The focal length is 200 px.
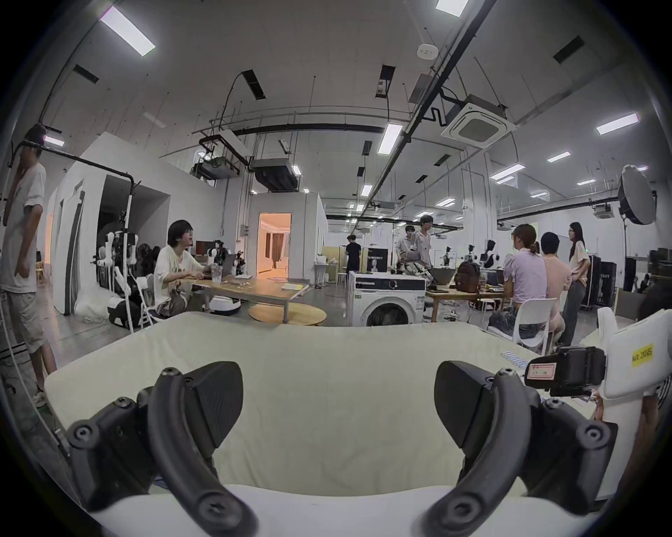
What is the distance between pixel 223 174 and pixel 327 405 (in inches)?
258.94

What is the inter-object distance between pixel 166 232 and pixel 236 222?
2339mm

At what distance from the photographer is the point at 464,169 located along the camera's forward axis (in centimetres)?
560.1

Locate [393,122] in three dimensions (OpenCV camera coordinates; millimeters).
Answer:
(1021, -2635, 2847)

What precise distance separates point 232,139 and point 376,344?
458.0cm

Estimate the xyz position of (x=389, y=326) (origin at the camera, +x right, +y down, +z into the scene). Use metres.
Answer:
(0.336, 0.365, 1.206)

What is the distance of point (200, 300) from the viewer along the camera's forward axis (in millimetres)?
1429

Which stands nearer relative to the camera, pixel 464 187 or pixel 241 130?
pixel 241 130

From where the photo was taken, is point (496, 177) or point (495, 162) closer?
point (496, 177)

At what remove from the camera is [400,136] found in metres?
3.57

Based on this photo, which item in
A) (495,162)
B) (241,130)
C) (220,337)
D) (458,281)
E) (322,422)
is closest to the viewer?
(322,422)

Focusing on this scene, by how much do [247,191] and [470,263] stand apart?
6.52 metres

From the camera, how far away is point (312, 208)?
6.36 metres

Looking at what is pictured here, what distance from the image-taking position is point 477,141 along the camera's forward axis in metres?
2.51

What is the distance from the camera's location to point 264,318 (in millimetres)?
1620

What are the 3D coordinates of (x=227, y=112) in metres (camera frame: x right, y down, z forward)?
(-3.184, -4.601, 4.030)

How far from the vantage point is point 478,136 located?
93.97 inches

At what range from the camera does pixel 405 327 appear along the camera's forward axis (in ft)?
3.94

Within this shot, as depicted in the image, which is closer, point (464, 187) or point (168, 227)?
point (168, 227)

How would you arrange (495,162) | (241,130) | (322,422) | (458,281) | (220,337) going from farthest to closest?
(495,162)
(241,130)
(458,281)
(220,337)
(322,422)

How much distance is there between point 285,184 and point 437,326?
19.474ft

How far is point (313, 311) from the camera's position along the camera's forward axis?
6.744 feet

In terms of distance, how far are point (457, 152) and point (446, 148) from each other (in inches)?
19.12
